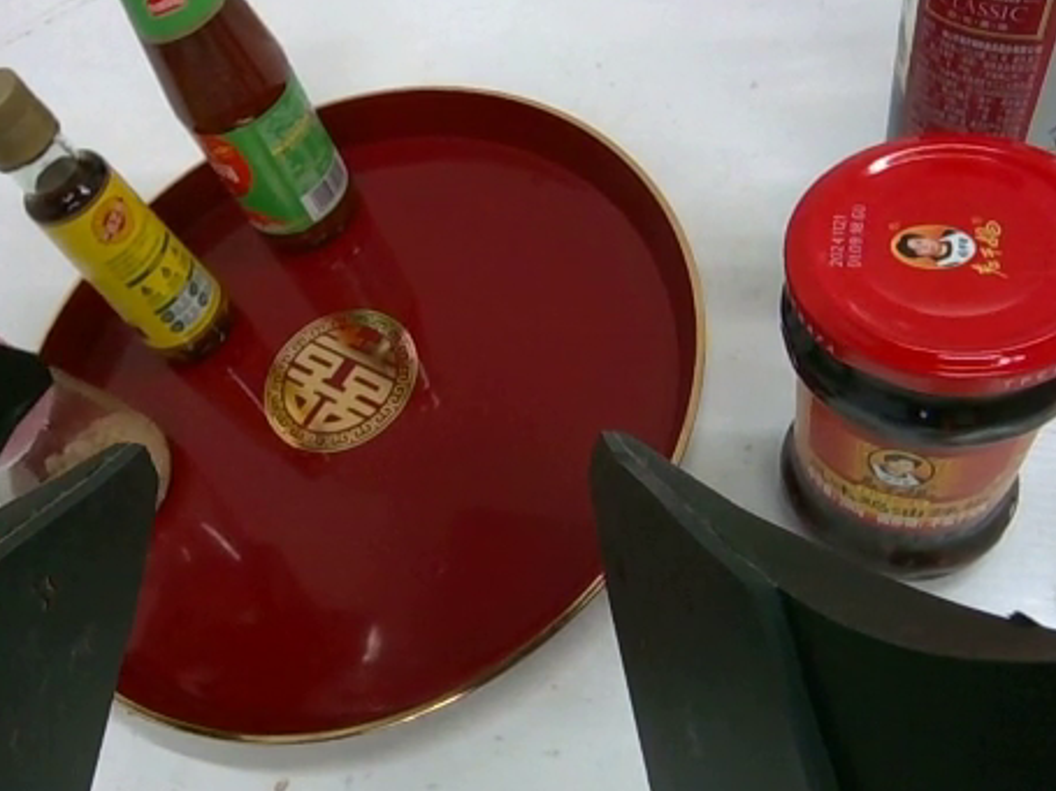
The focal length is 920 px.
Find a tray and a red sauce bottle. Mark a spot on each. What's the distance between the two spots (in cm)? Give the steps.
Tray: pixel (374, 527), depth ≈ 34.7 cm
Red sauce bottle: pixel (228, 82), depth ≈ 36.1 cm
Gap in the image plane ≈ 18.3 cm
Depth gap = 36.1 - 34.7 = 1.4 cm
Total distance = √(gap in the image plane² + depth gap²) = √(18.3² + 1.4²) = 18.4 cm
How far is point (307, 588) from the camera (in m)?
0.34
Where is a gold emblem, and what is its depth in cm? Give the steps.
Pixel: (342, 379)
Opposite edges: (283, 438), (398, 324)
Size in pixels = √((398 - 283)² + (438 - 324)²) = 162 px
True size ≈ 7.0 cm
Depth = focal length · true size / size in pixels = 920 · 7.0 / 162 = 39.8 cm
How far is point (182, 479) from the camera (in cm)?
39.2
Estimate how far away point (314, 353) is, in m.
0.40
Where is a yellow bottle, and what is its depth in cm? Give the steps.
Pixel: (84, 205)
Opposite edges: (59, 246), (125, 184)
Size in pixels = √((125 - 59)² + (246 - 184)²) = 91 px
True size ≈ 3.5 cm
Depth = focal length · true size / size in pixels = 920 · 3.5 / 91 = 35.4 cm
